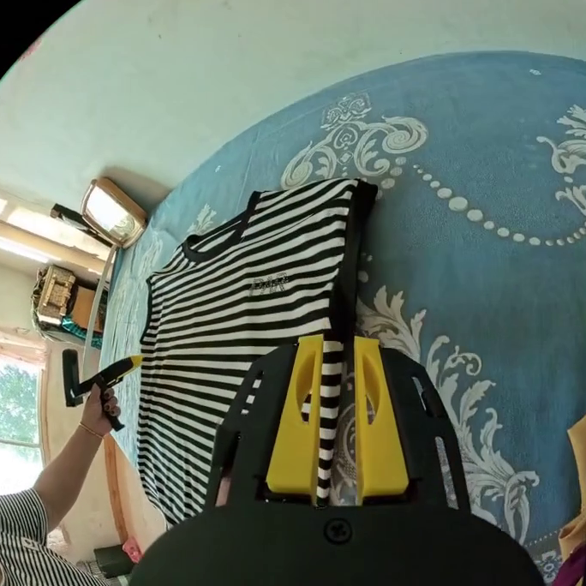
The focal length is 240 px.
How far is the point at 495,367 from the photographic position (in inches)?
5.57

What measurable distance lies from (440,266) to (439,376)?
0.105 meters

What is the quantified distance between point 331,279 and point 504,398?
0.208m

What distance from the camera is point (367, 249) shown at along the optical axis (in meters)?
0.264

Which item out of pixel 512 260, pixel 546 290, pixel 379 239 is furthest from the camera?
pixel 379 239

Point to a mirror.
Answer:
(110, 212)

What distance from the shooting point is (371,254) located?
10.19 inches

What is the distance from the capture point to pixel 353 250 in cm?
25.4

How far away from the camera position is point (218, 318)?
1.306 feet

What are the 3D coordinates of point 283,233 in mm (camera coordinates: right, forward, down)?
(-16, 359, -88)

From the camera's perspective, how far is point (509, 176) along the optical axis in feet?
0.615

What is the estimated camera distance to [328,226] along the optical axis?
0.292m

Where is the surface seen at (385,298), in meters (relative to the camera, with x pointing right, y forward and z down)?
(0.092, 0.228, 0.003)

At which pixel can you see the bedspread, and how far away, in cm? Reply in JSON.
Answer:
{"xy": [508, 228], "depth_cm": 17.3}

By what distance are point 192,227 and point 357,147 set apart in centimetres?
47.4

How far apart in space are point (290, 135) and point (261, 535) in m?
0.615

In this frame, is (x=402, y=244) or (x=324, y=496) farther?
(x=402, y=244)

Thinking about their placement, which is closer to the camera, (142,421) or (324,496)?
(324,496)

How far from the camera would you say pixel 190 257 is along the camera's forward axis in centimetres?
55.2
